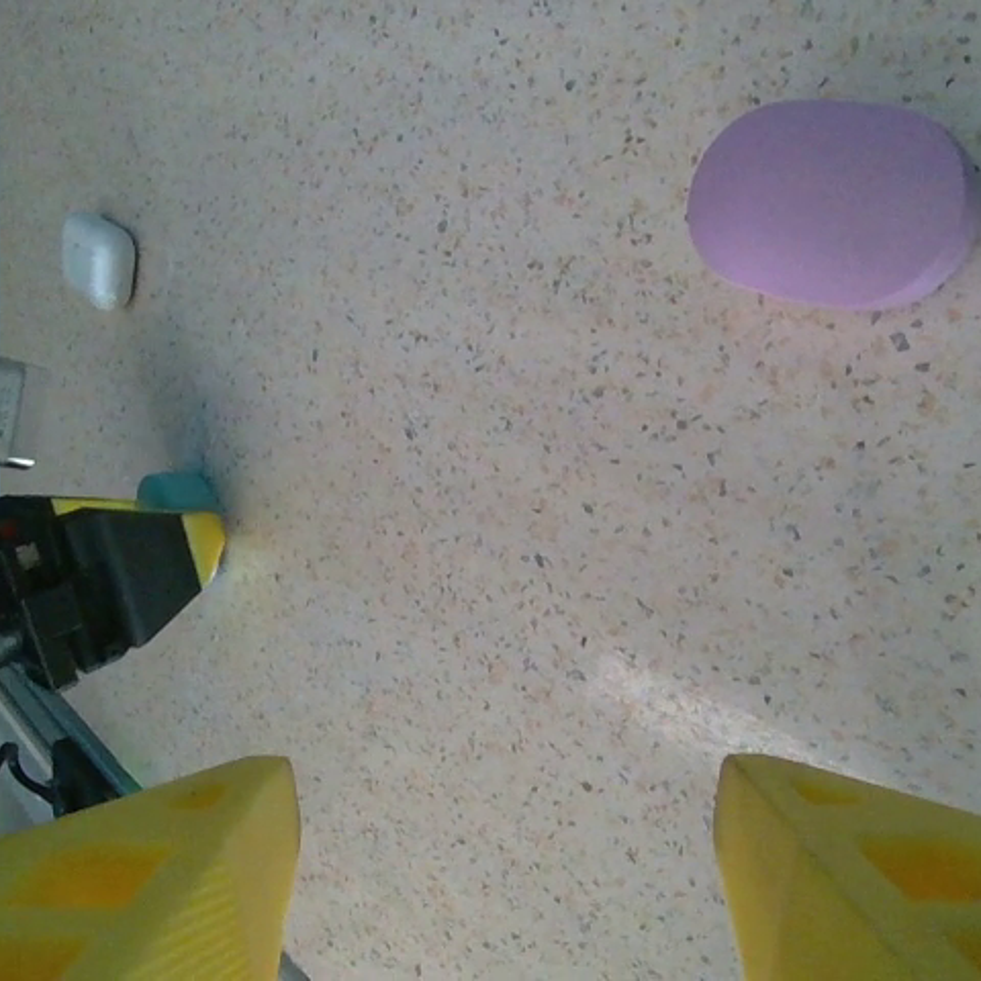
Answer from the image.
Find the purple oval plastic case. Give the pixel, then the depth in cm.
(832, 201), 16.4 centimeters
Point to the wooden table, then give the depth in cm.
I can't answer that: there isn't a wooden table in the photo.
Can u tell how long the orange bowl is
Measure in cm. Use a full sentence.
The camera can't see the orange bowl from here.
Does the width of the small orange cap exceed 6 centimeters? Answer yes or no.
I can't tell, because I don't see any small orange cap.
